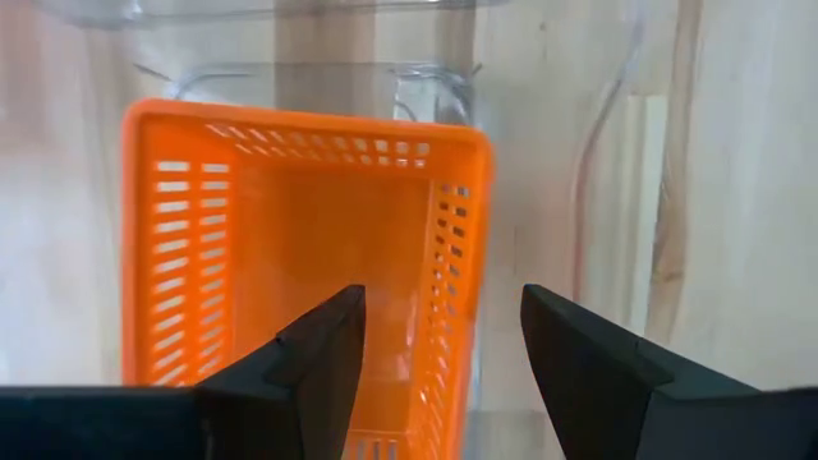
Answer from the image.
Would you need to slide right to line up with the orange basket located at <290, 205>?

no

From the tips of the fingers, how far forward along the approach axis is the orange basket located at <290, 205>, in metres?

The orange basket located at <290, 205>: 0.085 metres.

